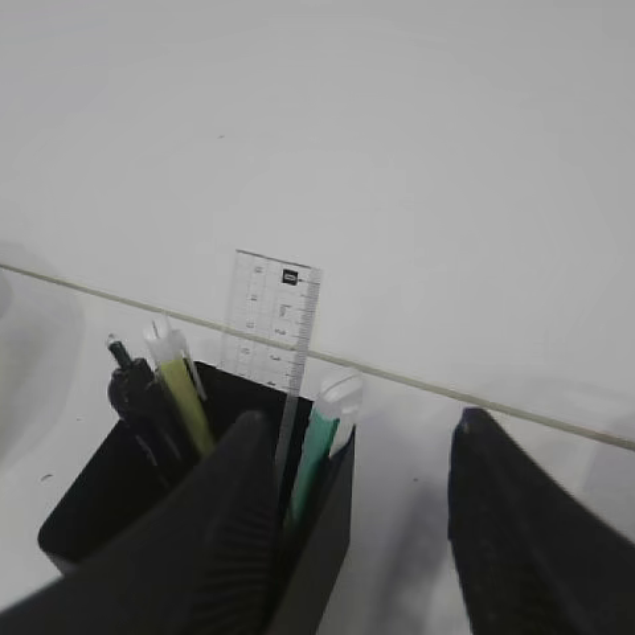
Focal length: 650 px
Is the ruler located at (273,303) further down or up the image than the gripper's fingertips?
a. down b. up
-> b
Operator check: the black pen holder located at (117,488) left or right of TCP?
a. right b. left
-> b
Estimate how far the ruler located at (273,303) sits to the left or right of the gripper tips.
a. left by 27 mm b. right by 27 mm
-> a
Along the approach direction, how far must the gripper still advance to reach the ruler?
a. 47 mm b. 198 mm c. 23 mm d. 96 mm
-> d
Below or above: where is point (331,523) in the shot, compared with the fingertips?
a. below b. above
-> a
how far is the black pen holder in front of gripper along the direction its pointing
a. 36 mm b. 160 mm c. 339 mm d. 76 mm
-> d
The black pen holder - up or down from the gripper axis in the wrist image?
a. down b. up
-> a
